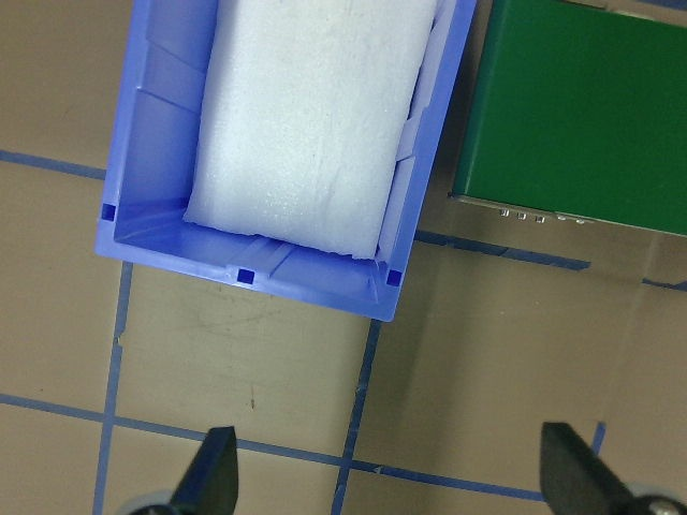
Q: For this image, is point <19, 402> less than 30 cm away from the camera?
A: No.
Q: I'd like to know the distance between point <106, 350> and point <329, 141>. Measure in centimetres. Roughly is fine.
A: I get 29 cm.
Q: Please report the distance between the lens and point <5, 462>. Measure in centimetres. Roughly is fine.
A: The camera is 50 cm from point <5, 462>.
